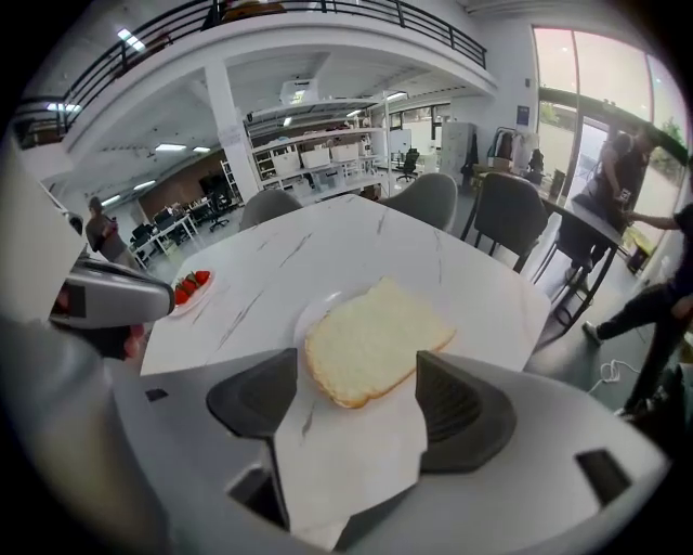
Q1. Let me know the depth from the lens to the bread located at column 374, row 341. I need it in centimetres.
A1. approximately 15.4 cm

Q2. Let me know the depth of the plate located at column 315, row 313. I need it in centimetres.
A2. approximately 20.5 cm

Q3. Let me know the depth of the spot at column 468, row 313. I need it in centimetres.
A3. approximately 17.5 cm

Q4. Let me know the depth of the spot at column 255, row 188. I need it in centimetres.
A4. approximately 165.9 cm

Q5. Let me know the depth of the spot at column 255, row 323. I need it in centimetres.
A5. approximately 21.1 cm

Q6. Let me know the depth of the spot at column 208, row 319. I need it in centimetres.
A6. approximately 22.6 cm

